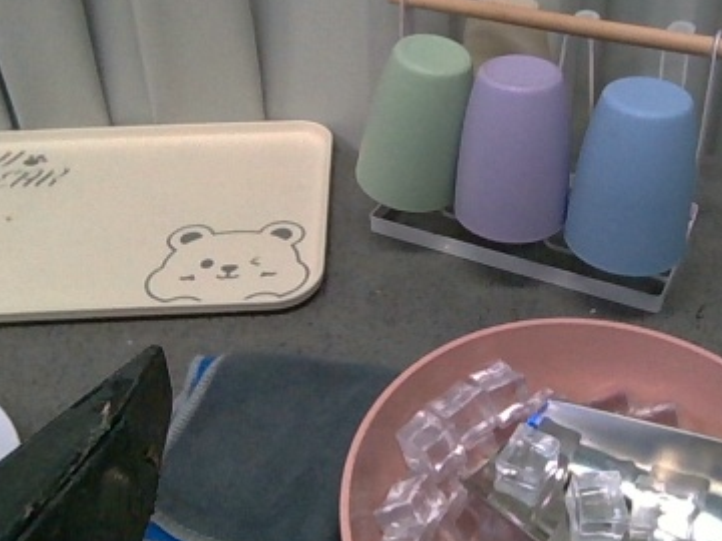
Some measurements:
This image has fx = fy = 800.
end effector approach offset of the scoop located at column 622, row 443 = 166 millimeters
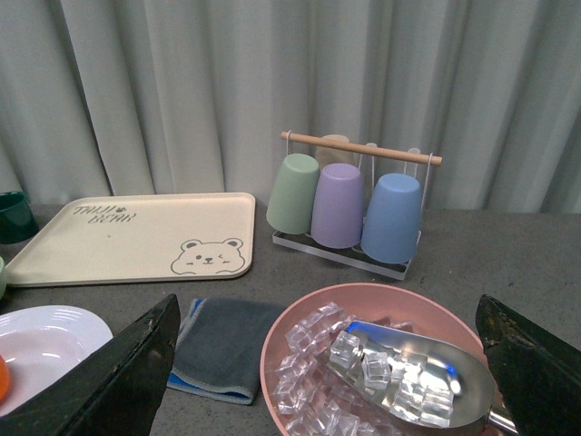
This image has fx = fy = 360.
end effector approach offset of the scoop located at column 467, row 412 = 87 millimeters
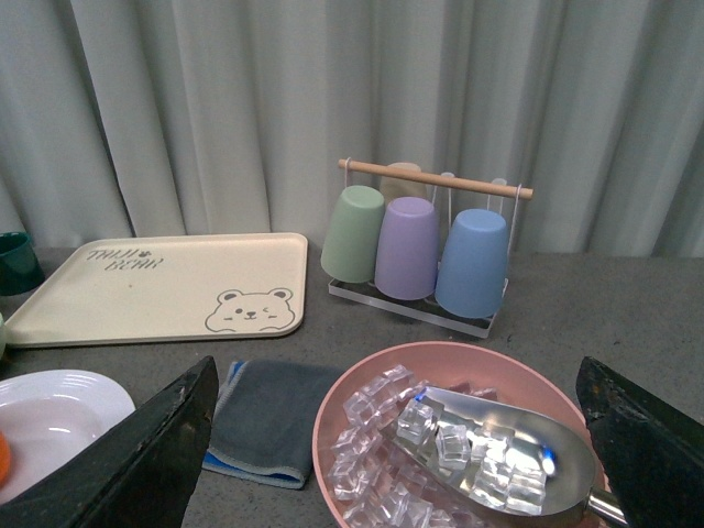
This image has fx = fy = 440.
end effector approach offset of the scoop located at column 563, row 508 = 77 millimeters
